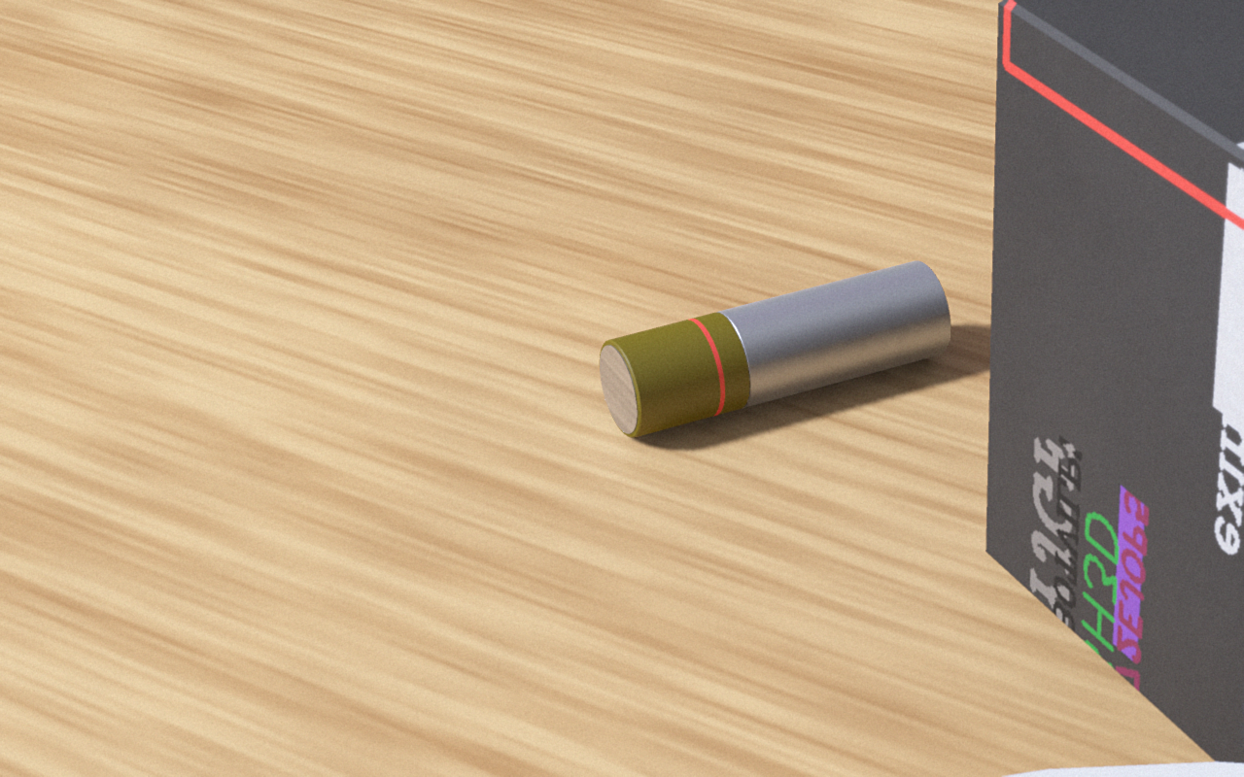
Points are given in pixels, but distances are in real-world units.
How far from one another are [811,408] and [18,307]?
0.127 meters

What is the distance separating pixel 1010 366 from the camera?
0.387 metres

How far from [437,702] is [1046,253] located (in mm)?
94

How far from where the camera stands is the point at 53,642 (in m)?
0.399

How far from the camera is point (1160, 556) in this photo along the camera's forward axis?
365mm

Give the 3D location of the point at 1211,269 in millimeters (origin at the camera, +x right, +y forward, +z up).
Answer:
(65, 339, 13)

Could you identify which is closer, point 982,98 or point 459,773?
point 459,773

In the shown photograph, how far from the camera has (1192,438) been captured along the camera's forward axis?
0.352 m

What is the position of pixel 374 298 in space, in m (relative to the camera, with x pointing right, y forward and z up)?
(-0.038, 0.475, 0.014)

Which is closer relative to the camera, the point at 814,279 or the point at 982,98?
the point at 814,279

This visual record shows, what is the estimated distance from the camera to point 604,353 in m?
0.436

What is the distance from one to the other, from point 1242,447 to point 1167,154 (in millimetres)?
34

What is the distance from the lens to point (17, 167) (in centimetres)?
52.0

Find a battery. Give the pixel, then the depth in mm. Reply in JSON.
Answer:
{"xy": [774, 348], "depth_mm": 435}

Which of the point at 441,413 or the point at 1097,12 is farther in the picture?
the point at 441,413

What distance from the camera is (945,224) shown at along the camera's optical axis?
489 mm

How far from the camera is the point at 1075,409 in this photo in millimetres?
375

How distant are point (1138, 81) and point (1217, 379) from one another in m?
0.035
